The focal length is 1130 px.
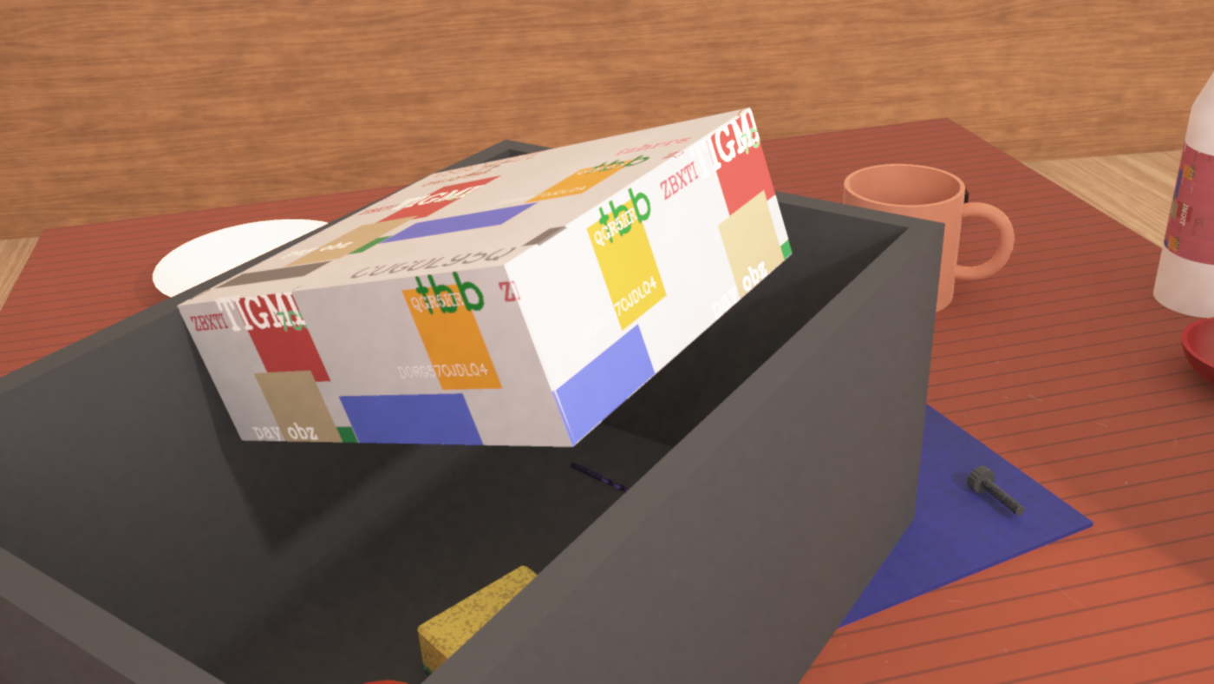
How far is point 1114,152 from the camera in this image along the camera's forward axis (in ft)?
10.389

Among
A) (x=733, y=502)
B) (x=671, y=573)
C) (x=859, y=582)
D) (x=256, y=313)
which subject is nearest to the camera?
(x=671, y=573)

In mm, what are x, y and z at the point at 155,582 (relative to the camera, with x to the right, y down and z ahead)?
(-202, 108, 507)

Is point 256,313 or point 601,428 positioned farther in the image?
point 601,428

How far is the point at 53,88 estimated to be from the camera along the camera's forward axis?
9.290 feet

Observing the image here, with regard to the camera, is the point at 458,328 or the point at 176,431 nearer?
the point at 458,328

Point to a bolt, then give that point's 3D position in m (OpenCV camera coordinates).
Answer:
(986, 483), at (0.205, 0.076, 0.614)

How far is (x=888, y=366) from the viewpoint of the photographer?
0.503 meters

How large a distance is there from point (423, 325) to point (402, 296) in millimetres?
12

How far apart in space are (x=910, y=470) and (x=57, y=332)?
63.1 cm

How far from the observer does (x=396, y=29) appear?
111.60 inches

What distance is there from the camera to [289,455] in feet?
1.824

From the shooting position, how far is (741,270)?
0.458m

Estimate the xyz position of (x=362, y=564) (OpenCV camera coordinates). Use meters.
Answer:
(-0.126, 0.115, 0.588)

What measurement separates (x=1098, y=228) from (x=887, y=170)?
214 mm

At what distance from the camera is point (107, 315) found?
2.852 feet

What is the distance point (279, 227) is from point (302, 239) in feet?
1.426

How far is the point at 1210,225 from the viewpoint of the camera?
2.485ft
